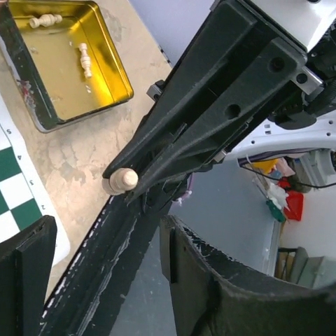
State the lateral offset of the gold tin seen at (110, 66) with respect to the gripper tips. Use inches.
left by 0.9 inches

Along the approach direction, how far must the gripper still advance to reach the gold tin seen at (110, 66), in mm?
401 millimetres

